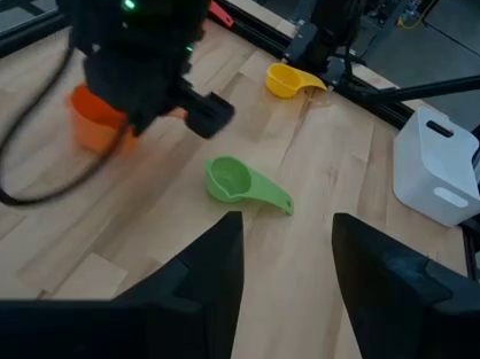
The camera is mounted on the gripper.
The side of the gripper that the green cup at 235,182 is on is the left.
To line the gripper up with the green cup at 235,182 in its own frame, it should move 42 mm to the left and 124 mm down.
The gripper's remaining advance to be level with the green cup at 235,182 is 342 mm.
